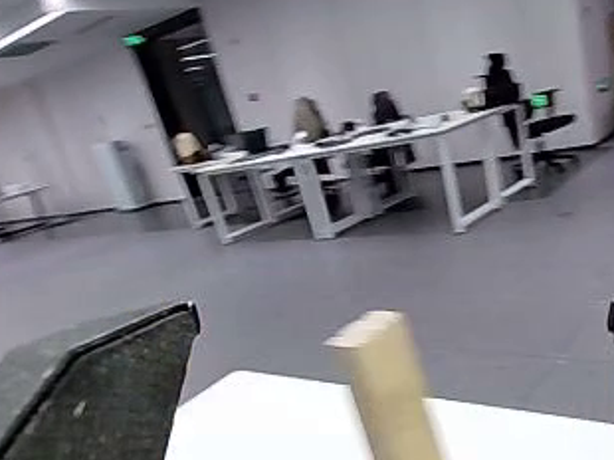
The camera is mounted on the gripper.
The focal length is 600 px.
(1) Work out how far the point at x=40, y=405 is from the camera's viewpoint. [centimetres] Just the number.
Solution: 7
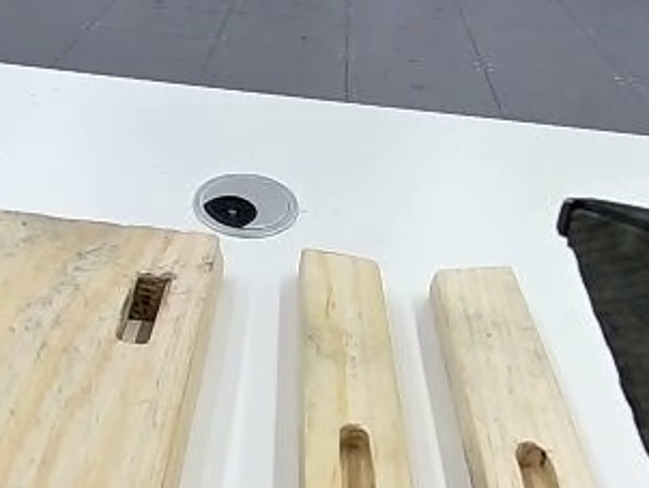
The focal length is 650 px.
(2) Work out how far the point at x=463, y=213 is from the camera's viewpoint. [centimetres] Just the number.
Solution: 37
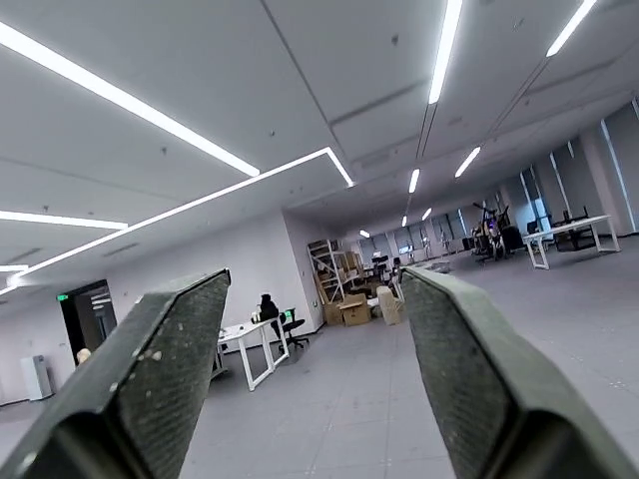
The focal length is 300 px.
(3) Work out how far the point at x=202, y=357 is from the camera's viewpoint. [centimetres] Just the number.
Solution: 8
